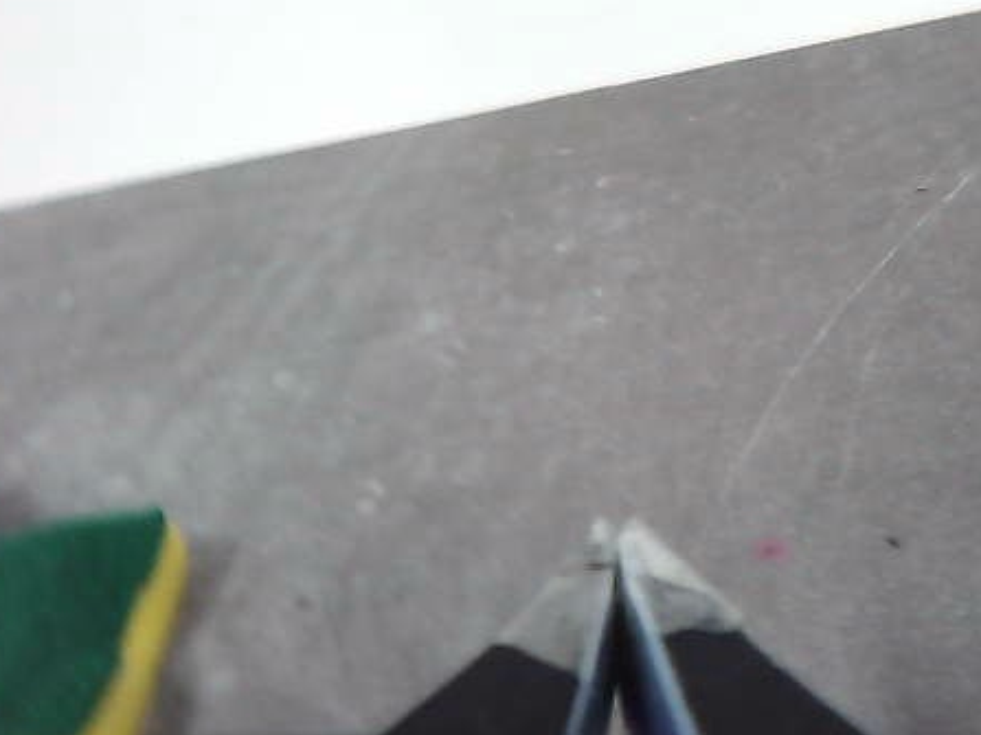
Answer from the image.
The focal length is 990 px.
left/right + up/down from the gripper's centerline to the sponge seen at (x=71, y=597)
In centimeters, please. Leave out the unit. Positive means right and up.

[-17.2, -11.0]

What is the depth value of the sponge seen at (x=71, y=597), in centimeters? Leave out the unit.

31.4

